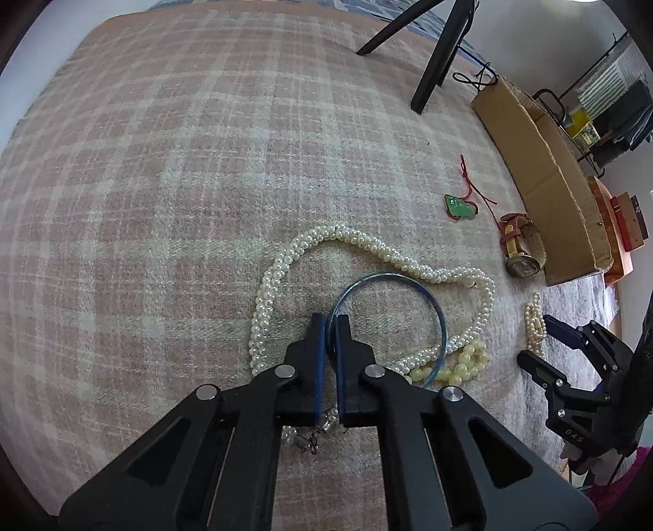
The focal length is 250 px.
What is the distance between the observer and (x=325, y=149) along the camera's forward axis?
0.501ft

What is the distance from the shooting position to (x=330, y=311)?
0.122 metres

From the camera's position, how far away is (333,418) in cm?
10.6

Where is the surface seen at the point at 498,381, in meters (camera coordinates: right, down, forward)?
(0.126, 0.091, 0.137)

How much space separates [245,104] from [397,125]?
12.2cm

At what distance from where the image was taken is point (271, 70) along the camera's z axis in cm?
16.9

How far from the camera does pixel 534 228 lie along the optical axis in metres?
0.177

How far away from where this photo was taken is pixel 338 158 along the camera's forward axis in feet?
0.501

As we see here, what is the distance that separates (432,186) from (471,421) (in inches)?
6.21

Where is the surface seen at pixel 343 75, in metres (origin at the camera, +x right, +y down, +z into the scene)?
(0.015, -0.172, 0.192)

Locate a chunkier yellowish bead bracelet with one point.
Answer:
(465, 360)

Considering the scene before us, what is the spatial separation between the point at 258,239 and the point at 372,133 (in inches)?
4.68

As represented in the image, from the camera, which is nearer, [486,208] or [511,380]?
[511,380]

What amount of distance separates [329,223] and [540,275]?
0.730 feet

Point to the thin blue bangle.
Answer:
[413, 284]

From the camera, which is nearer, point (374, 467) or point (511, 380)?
point (374, 467)

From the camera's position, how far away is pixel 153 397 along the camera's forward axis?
0.278 ft

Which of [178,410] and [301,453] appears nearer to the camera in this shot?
[178,410]

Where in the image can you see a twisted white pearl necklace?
(367, 241)

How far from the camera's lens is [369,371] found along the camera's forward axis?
0.260ft
